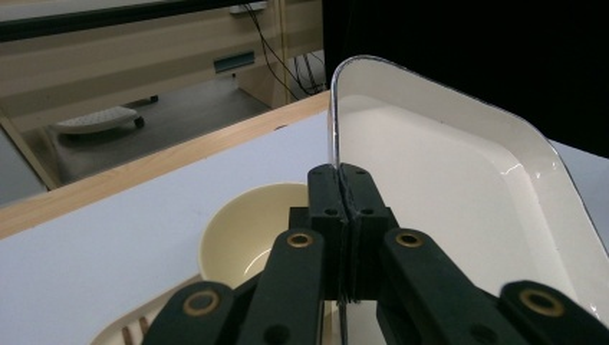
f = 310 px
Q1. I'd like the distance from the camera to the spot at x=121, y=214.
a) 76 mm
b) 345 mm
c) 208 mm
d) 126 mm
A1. b

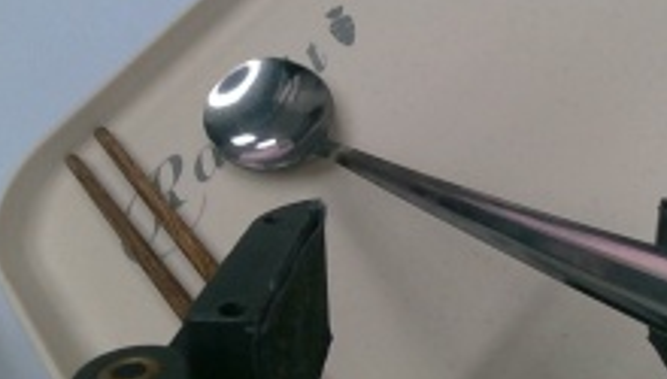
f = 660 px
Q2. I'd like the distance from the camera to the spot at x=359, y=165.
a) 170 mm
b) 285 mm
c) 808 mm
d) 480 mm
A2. a

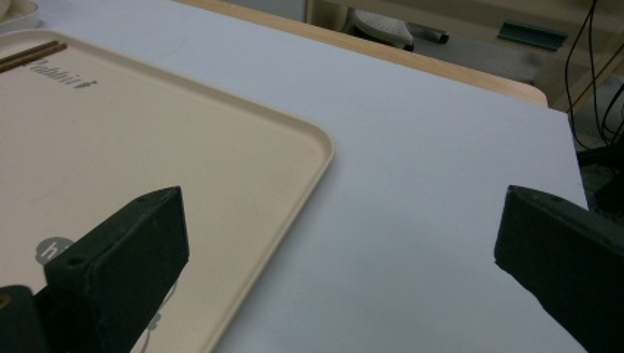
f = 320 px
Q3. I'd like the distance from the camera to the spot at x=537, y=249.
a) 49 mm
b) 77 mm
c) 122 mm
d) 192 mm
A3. b

